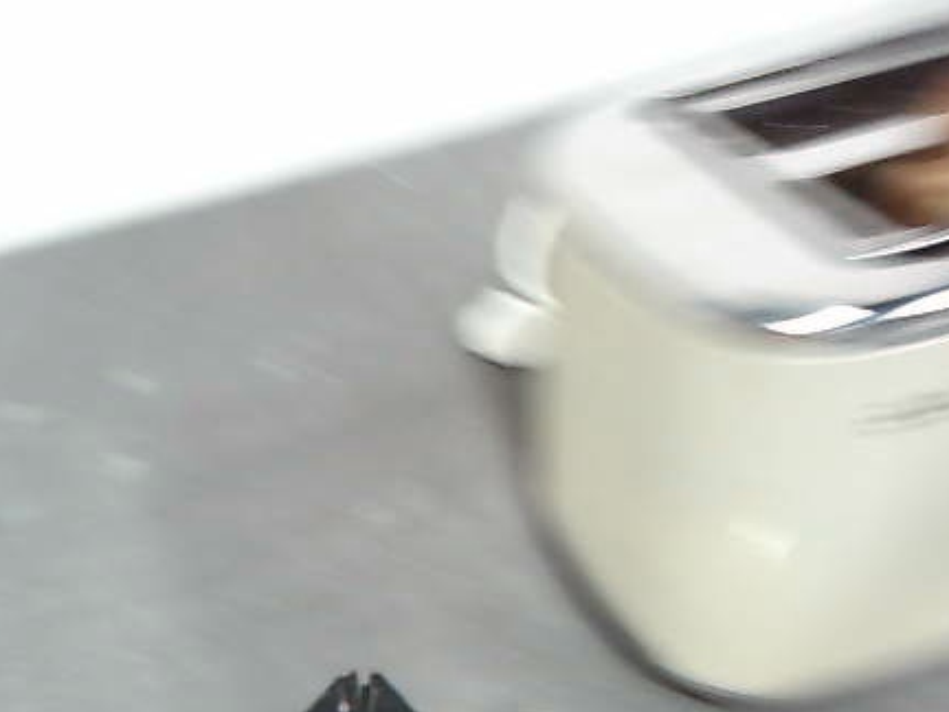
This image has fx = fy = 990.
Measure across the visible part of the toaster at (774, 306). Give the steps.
True span ≈ 22.5 cm
Opposite edges: (769, 65), (783, 697)
Apparent span = √((783 - 769)² + (697 - 65)²) = 632 px
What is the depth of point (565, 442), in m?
0.363
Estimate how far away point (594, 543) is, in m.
0.368
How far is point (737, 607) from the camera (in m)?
0.328
